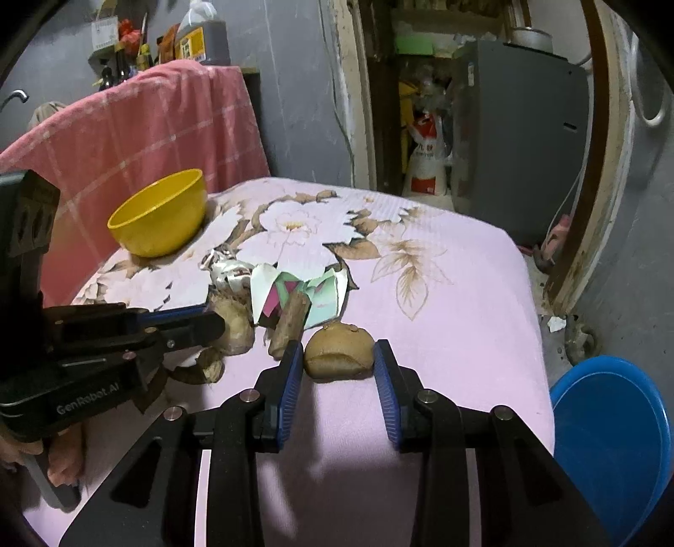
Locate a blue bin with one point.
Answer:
[611,442]

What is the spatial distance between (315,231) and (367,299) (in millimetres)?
76

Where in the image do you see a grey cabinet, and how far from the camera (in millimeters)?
[518,139], 634 millimeters

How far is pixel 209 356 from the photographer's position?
148mm

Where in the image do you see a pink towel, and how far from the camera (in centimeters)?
[138,126], 24.9 centimeters

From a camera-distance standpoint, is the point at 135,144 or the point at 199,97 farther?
the point at 199,97

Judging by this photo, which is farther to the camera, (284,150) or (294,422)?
(284,150)

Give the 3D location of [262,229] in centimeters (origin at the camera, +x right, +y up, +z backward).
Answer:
(-6.3, 4.4, -21.7)

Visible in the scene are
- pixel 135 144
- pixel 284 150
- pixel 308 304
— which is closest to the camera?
pixel 308 304

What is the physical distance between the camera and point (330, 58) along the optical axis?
0.416 metres

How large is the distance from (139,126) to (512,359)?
0.488 metres

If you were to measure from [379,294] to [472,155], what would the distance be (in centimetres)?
95.4

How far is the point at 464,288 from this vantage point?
14.5 centimetres

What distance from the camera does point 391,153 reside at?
1.268 meters

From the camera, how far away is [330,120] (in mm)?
525

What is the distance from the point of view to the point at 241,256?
20.7 cm

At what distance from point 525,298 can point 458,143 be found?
3.917 ft

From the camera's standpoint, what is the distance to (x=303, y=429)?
0.340 feet

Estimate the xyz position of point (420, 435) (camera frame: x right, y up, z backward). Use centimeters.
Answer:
(2.5, -4.6, -6.4)

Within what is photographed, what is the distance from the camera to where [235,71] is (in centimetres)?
38.3
